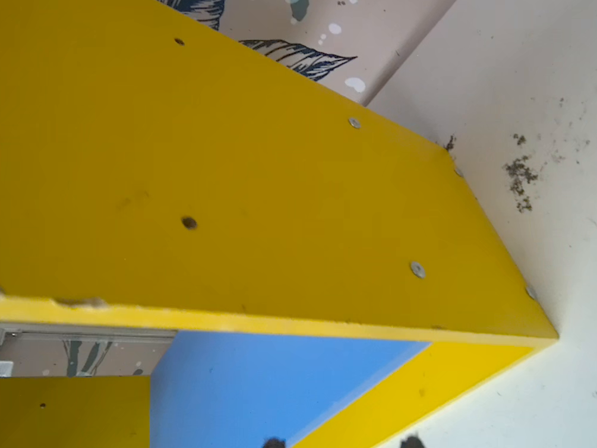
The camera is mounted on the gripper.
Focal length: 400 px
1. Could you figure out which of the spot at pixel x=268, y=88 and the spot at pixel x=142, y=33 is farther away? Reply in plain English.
Between the spot at pixel x=268, y=88 and the spot at pixel x=142, y=33, the one lying at greater depth is the spot at pixel x=268, y=88.
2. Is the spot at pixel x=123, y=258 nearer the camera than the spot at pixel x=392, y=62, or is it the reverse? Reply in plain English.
For the spot at pixel x=123, y=258 versus the spot at pixel x=392, y=62, closer to the camera is the spot at pixel x=123, y=258.
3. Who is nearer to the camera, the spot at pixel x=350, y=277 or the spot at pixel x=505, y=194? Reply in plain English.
Of the spot at pixel x=350, y=277 and the spot at pixel x=505, y=194, the lower depth value goes to the spot at pixel x=350, y=277.
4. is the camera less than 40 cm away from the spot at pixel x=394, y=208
Yes.
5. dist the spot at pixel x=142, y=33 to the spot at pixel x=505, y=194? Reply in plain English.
Straight-line distance, the spot at pixel x=142, y=33 to the spot at pixel x=505, y=194: 29.4 cm.
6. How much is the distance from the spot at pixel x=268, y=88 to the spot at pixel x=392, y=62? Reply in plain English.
The distance of the spot at pixel x=268, y=88 from the spot at pixel x=392, y=62 is about 29.2 cm.
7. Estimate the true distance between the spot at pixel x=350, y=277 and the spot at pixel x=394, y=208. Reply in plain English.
The direct distance between the spot at pixel x=350, y=277 and the spot at pixel x=394, y=208 works out to 8.5 cm.
